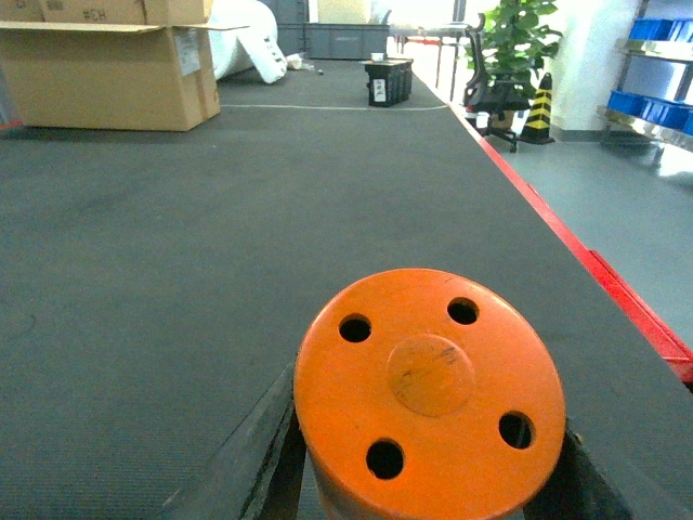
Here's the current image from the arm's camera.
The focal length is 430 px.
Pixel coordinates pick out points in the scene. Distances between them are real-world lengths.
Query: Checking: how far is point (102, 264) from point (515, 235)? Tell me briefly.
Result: Around 57.2 centimeters.
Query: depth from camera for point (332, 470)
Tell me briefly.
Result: Depth: 6.5 centimeters.
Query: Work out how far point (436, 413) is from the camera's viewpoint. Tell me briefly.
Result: The camera is 6.8 centimeters from point (436, 413).
